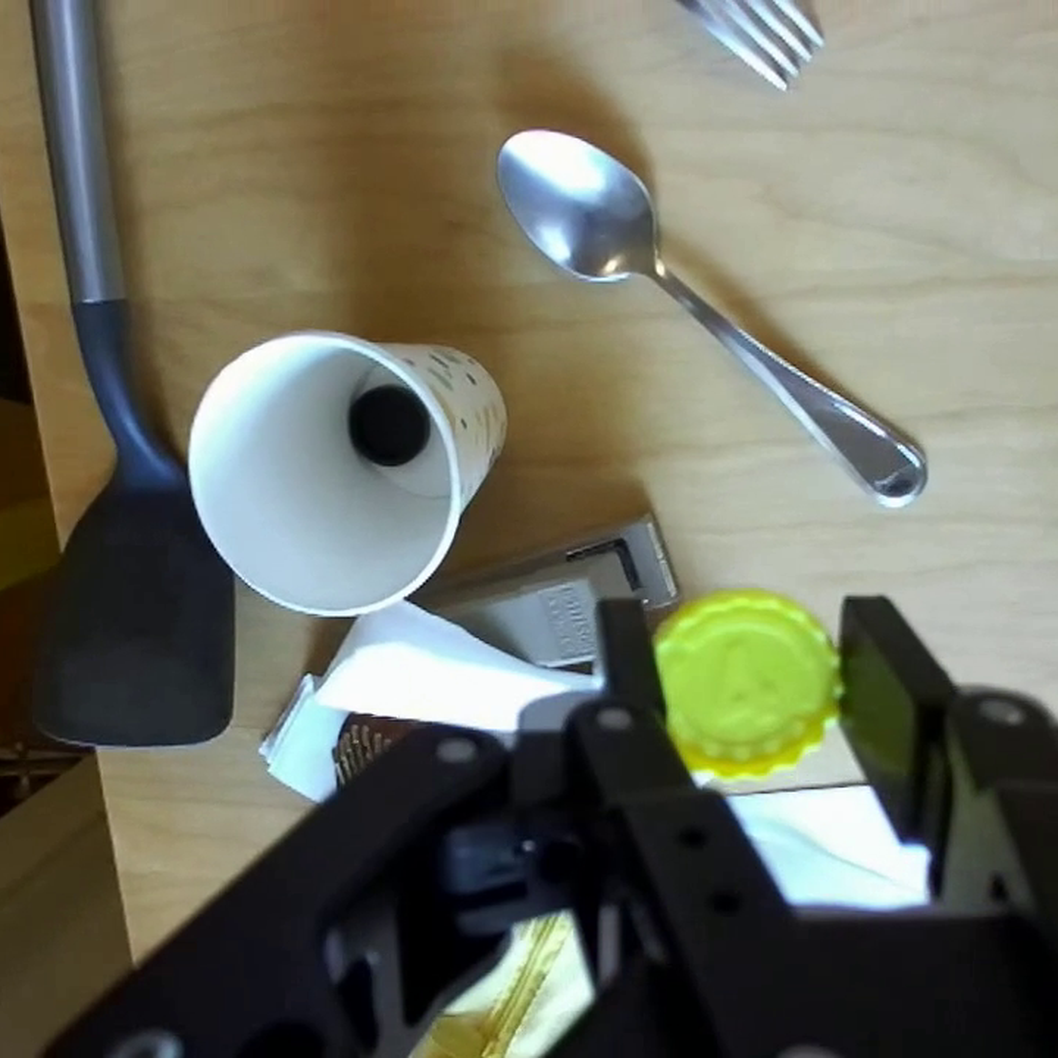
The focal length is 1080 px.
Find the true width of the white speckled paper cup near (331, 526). 92 mm
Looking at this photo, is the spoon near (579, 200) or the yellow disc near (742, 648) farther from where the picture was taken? the spoon
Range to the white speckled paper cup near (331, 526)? 380 mm
